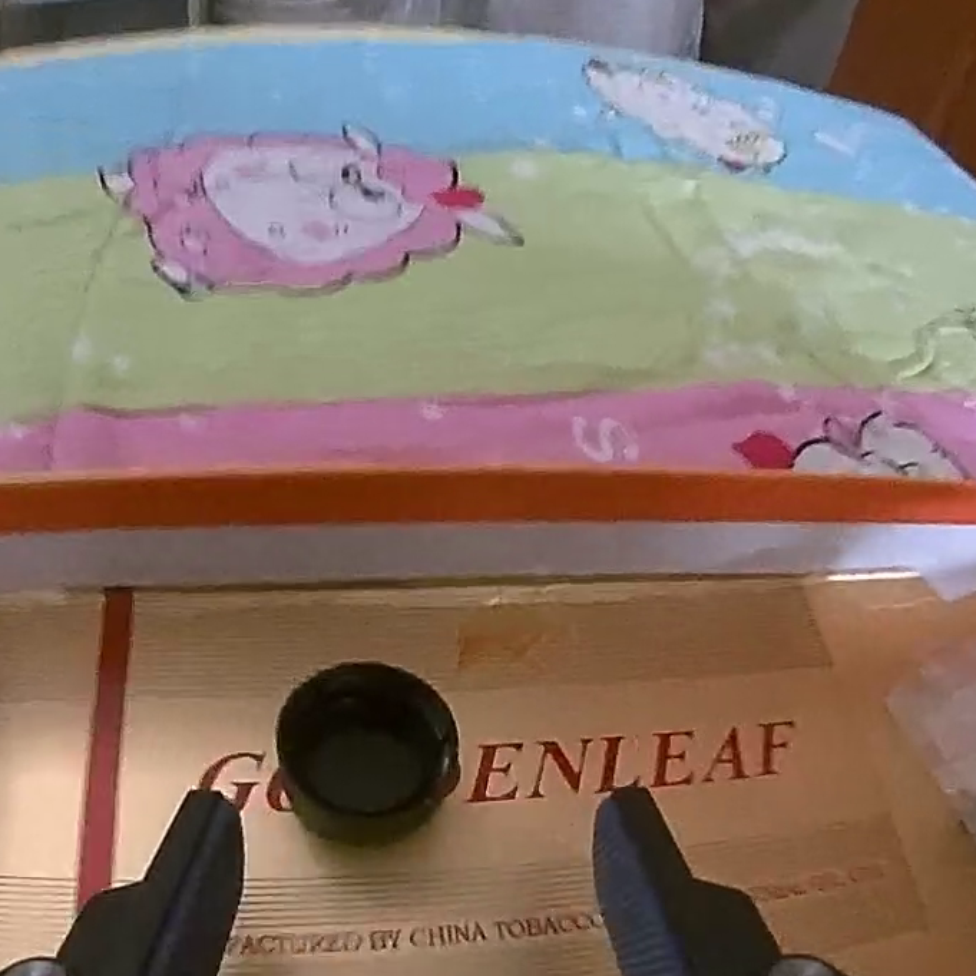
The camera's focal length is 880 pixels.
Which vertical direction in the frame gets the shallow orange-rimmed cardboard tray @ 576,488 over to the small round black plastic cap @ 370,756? Down.
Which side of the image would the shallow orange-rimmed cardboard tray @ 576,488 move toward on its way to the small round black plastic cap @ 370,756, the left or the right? Left.
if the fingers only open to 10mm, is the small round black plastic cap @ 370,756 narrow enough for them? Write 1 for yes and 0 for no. 0
